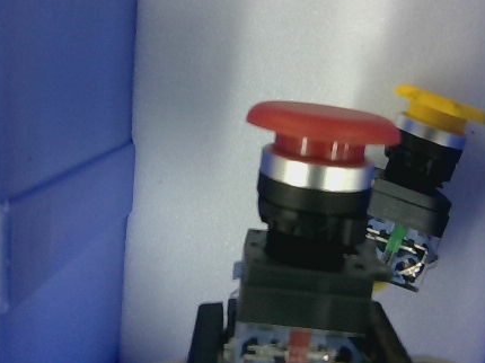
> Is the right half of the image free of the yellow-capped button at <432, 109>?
no
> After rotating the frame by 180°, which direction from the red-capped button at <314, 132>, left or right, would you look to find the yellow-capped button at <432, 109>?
left
